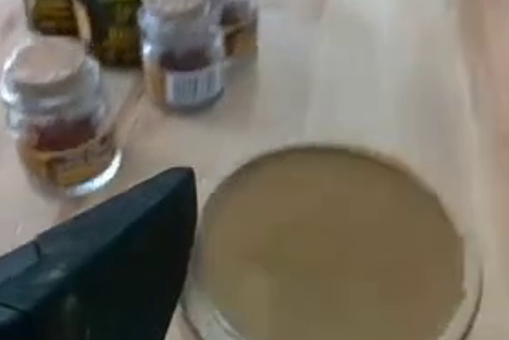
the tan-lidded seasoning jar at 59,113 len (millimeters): 69
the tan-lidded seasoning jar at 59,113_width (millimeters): 38
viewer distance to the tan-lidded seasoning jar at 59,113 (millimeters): 234
